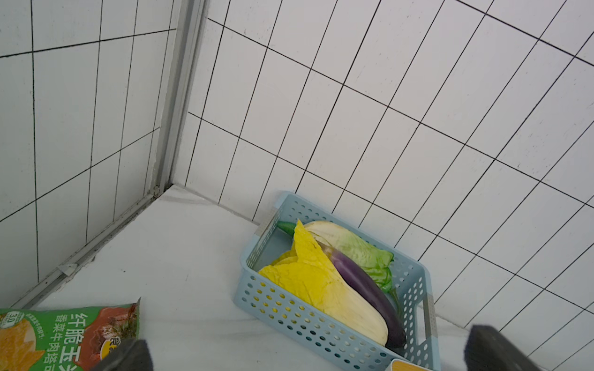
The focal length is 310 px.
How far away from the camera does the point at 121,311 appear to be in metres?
0.374

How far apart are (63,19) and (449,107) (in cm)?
49.8

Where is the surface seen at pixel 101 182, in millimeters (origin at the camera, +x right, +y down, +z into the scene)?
(-290, -5, 462)

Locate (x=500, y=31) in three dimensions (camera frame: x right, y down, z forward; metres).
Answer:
(0.279, -0.200, 0.432)

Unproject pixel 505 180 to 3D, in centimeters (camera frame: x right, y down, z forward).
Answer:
(33.4, -1.0, 51.7)

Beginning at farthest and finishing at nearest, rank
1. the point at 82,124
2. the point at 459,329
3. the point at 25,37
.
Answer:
1. the point at 459,329
2. the point at 82,124
3. the point at 25,37

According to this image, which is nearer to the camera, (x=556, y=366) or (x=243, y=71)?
(x=243, y=71)

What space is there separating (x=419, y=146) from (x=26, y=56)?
50.8cm

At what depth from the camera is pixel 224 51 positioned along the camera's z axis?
1.651 feet

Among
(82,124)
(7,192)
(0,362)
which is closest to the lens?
(0,362)

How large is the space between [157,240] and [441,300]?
1.759ft

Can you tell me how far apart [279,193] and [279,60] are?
226 mm

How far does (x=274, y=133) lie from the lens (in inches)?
21.64

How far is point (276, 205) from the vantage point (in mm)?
547

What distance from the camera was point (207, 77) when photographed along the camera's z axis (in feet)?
1.729

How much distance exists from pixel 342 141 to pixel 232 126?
19.5 cm

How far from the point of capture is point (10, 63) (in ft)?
0.858

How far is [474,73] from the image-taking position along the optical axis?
1.507ft

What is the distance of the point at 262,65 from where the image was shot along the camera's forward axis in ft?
1.652

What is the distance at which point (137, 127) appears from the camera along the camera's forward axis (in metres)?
0.489

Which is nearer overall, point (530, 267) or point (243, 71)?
point (243, 71)

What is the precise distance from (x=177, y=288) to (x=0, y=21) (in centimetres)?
34.1

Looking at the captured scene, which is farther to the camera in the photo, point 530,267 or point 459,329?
point 459,329
